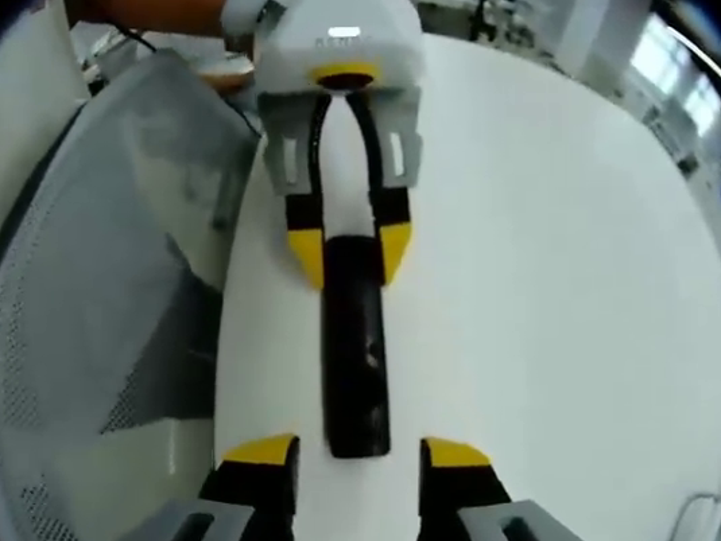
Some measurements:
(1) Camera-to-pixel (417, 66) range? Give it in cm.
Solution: 9.7 centimeters
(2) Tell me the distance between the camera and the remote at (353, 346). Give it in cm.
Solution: 17.2 centimeters
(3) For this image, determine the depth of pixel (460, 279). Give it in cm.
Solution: 21.3 centimeters
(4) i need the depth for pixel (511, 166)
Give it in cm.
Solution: 27.9 centimeters
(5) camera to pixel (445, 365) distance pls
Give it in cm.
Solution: 18.4 centimeters
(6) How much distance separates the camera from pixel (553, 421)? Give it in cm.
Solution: 16.3 centimeters
